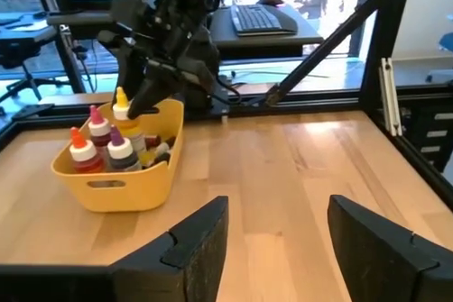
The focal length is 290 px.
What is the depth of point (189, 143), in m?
0.532
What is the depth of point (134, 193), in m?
0.366
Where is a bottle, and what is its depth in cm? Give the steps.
Pixel: (87, 159)
Edge pixels: (70, 153), (94, 147)
Size in pixels = √((94 - 70)² + (153 - 147)²) = 25 px
Physical size ≈ 2.9 cm
Distance = focal length × physical size / size in pixels = 290 × 2.9 / 25 = 33.6 cm
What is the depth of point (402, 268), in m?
0.060
